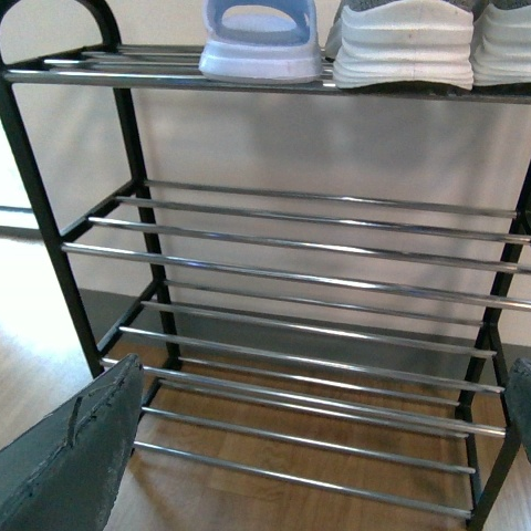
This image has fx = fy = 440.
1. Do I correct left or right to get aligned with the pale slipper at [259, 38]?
Left, judging by the image.
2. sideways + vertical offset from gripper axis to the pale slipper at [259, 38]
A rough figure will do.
Move 3 cm left and 6 cm up.
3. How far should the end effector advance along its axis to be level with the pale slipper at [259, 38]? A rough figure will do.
28 cm along the approach axis.
